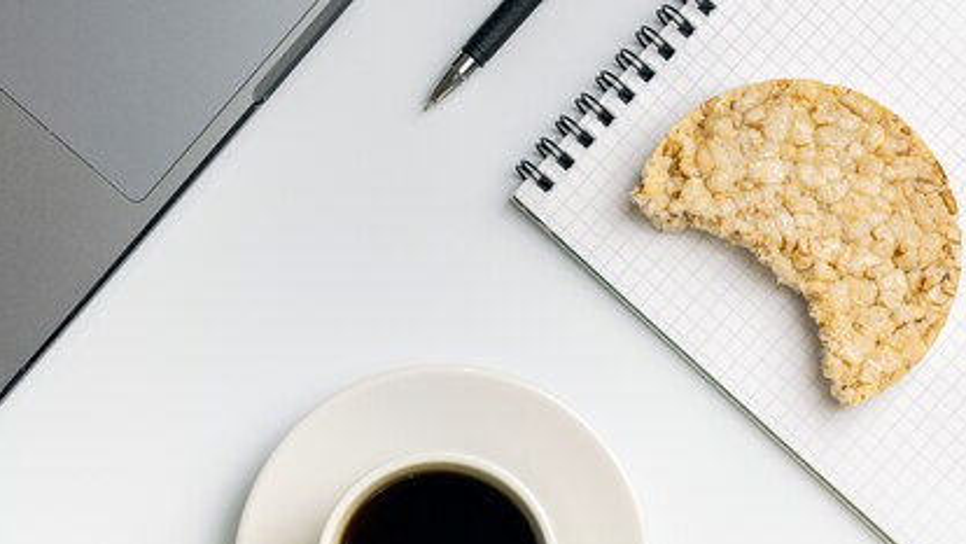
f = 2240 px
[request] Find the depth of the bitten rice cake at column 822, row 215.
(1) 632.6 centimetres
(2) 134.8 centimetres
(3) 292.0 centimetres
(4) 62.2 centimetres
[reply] (4)
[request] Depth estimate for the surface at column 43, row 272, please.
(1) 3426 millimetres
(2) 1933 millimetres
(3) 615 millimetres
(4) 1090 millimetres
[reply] (3)
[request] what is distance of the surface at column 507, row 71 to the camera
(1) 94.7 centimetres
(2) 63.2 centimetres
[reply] (2)
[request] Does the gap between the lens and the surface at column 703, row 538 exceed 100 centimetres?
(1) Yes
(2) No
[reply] (2)
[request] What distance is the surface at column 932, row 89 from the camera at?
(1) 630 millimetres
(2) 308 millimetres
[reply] (1)
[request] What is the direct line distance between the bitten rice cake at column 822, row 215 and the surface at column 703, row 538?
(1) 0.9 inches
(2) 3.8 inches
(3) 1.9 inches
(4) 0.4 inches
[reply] (2)
